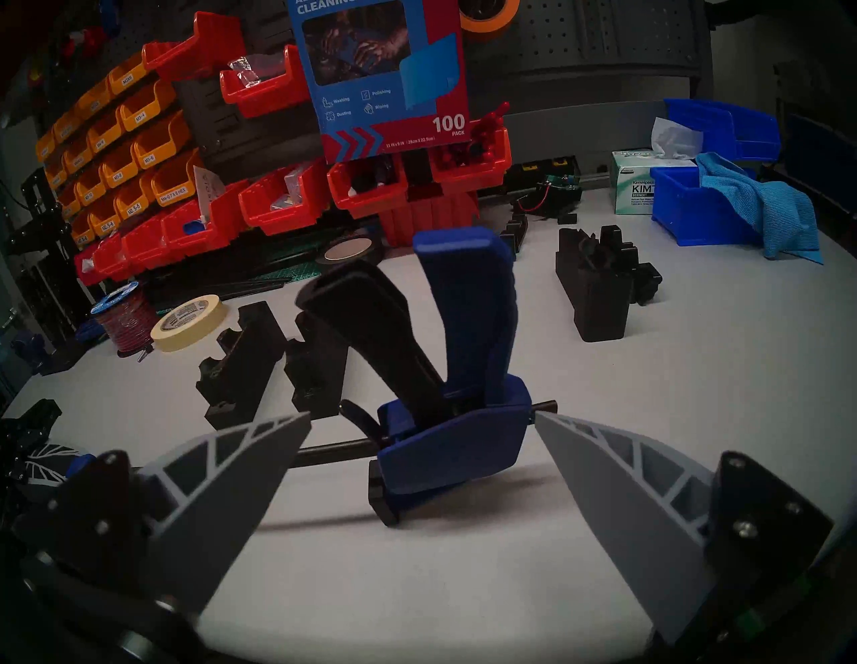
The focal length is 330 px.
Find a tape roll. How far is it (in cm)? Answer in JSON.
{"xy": [203, 321], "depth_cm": 43.9}
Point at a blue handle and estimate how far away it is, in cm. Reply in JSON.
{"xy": [465, 261], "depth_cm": 10.0}
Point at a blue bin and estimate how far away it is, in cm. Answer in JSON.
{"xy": [694, 213], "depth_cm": 34.2}
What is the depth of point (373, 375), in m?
0.304
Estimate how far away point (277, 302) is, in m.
0.481
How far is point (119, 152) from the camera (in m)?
0.501
